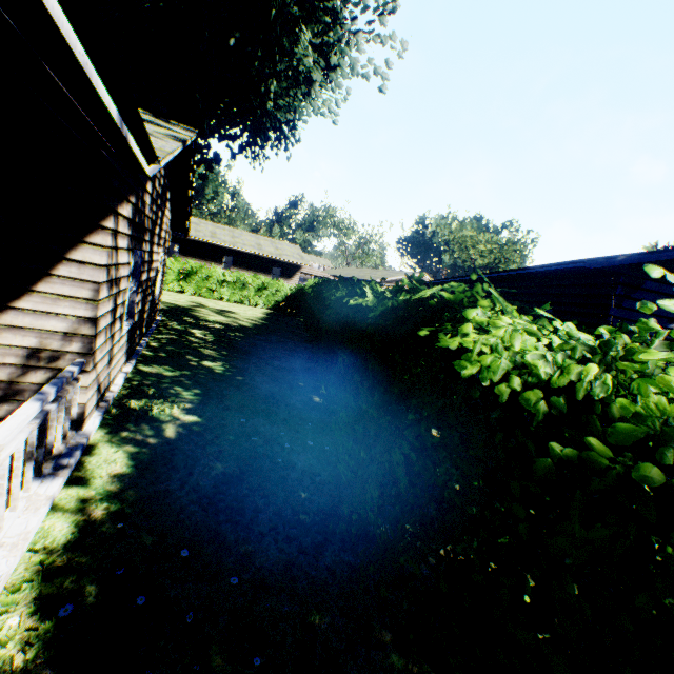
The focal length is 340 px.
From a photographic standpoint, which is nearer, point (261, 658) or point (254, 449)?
point (261, 658)

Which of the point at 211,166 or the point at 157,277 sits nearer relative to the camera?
the point at 157,277

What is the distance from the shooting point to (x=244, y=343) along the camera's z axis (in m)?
12.8

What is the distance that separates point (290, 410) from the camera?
7.39 m

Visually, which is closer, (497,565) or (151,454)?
(497,565)

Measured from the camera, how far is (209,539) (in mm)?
3496

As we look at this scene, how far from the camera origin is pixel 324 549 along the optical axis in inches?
146

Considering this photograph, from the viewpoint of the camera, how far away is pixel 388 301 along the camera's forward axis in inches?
171

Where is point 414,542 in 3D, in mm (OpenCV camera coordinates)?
(579, 1539, 2520)

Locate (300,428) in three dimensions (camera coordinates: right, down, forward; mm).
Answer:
(-713, 1789, 6617)

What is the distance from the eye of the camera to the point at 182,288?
2367cm

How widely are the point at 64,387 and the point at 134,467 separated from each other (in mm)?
1349

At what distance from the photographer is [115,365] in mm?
6109

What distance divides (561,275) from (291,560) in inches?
379

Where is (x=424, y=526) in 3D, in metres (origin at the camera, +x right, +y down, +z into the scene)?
(0.63, 1.35, 2.41)

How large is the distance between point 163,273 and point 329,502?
1127 cm

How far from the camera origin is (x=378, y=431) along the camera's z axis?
3744 mm

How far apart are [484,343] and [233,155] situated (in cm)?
2531

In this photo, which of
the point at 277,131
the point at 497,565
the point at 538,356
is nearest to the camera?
the point at 538,356

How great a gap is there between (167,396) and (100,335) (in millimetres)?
2230

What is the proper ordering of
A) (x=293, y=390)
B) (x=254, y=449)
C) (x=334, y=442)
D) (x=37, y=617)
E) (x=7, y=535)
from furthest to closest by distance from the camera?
(x=293, y=390)
(x=334, y=442)
(x=254, y=449)
(x=7, y=535)
(x=37, y=617)

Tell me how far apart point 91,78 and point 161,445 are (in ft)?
15.3

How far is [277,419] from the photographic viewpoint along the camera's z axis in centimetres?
676
